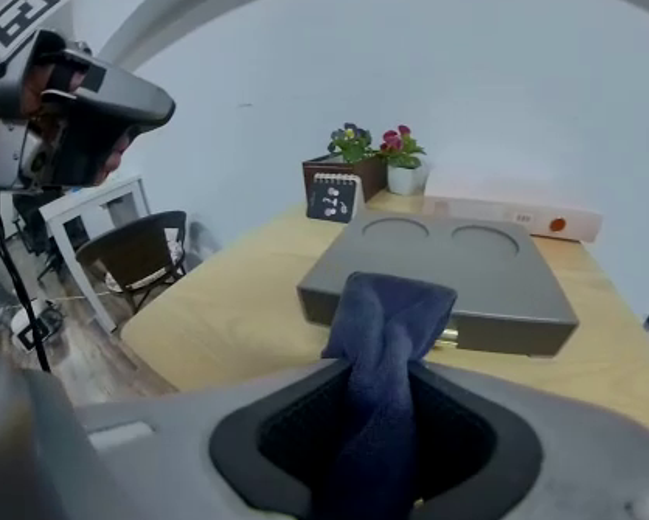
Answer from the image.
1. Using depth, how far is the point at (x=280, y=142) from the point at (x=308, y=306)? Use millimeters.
646 millimetres
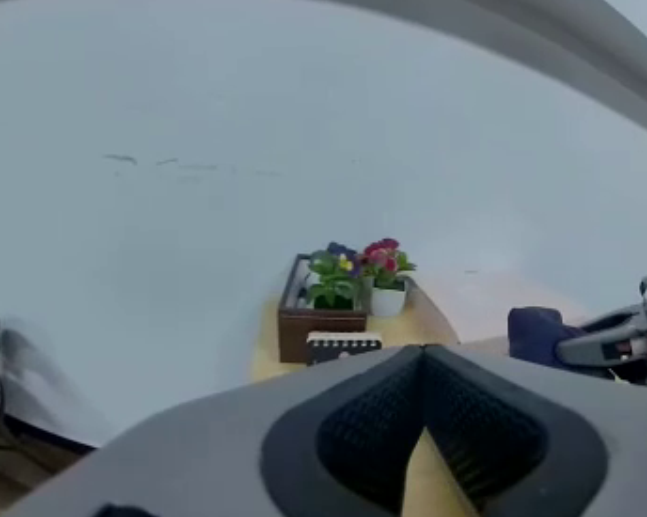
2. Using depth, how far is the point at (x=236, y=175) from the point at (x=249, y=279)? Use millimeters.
206 millimetres
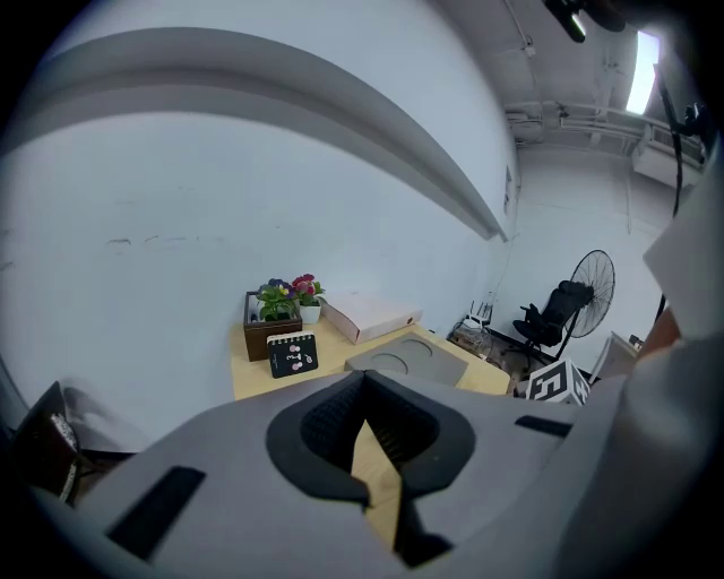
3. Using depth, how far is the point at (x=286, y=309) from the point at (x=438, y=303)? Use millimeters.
1181 millimetres
